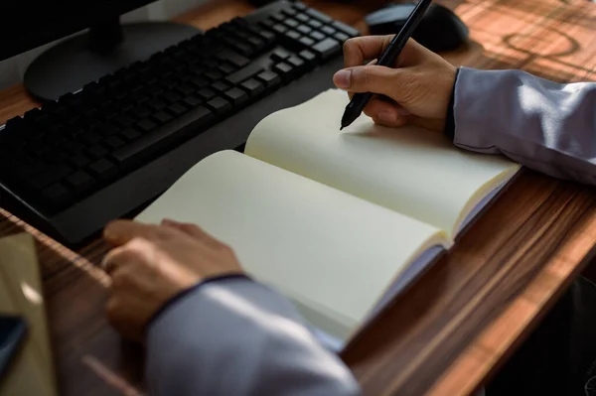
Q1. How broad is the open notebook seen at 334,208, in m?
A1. 0.302

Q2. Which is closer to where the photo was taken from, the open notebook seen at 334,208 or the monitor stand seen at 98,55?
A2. open notebook

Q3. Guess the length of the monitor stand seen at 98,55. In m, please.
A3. 0.197

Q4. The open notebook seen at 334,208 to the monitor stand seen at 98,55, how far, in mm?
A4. 409

